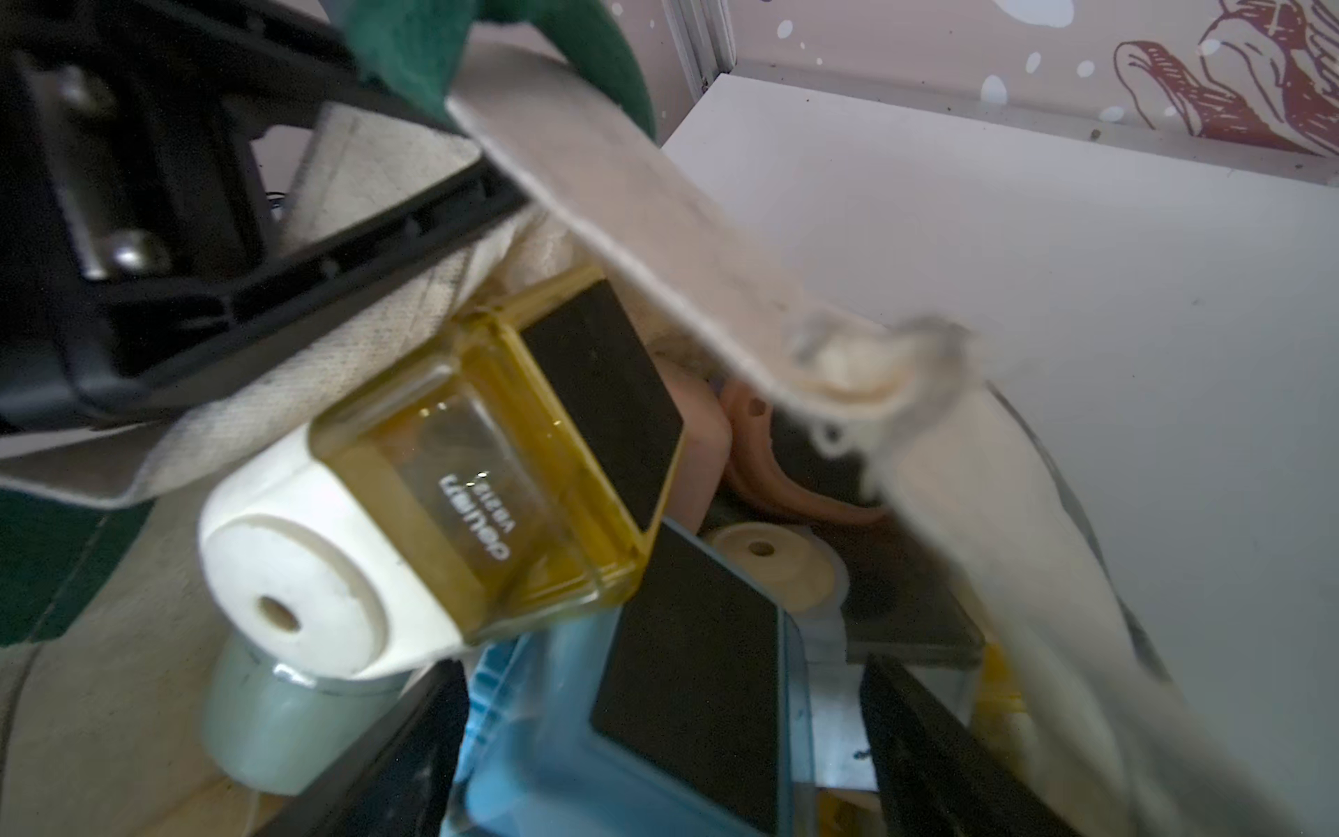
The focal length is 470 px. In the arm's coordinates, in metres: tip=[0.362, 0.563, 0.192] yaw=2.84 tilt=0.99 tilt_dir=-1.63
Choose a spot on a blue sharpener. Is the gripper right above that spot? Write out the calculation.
Blue sharpener: pixel (551, 732)
Going straight down, the gripper lands at: (668, 681)
Error right in the picture ≈ -0.012 m
Error up in the picture ≈ -0.007 m
Picture right, in the arm's axes = (cos(yaw), sin(yaw)) = (cos(2.84), sin(2.84)) = (-0.955, 0.297)
Picture up, in the arm's axes = (-sin(yaw), cos(yaw)) = (-0.297, -0.955)
Move = error right · picture right + error up · picture up = -0.012 · (-0.955, 0.297) + (-0.007) · (-0.297, -0.955) = (0.014, 0.003) m
New position = tip + move = (0.362, 0.563) + (0.014, 0.003) = (0.376, 0.566) m
Length of the move = √(0.014² + 0.003²) = 0.014 m
Lined up (within 0.02 m)? 0.014 < 0.02, so yes
